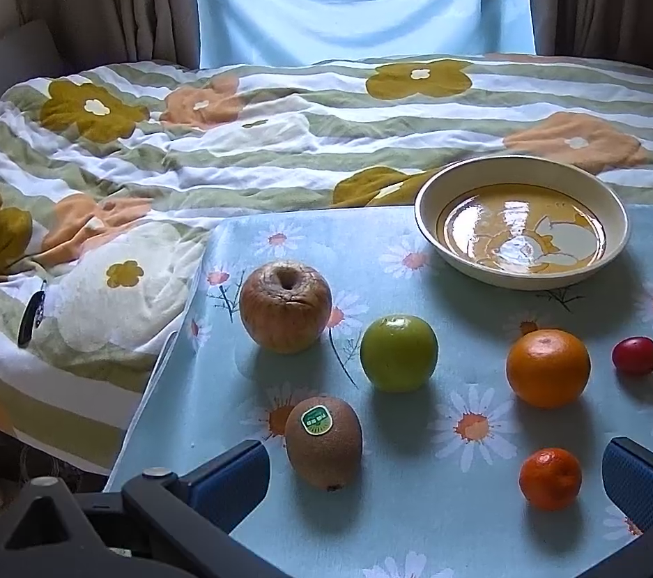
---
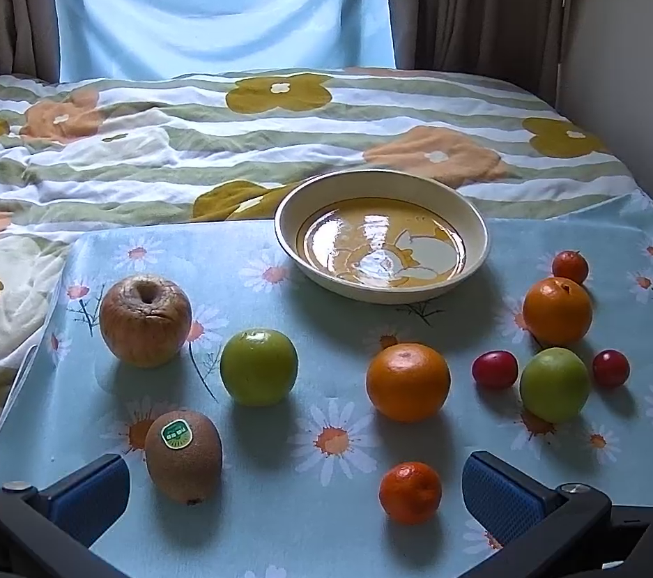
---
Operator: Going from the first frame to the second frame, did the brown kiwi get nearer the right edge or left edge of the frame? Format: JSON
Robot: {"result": "left edge"}
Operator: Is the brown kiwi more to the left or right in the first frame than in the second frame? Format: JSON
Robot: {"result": "right"}
